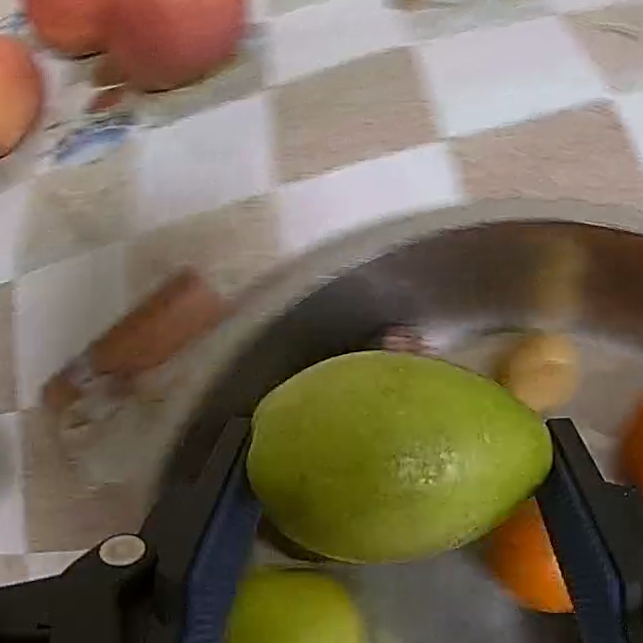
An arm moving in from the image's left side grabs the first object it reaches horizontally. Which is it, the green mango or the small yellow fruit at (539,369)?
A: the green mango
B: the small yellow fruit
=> A
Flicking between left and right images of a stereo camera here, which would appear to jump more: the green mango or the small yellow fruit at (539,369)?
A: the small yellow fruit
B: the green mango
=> B
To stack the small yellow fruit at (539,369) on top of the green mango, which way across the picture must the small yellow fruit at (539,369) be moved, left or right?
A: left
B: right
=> A
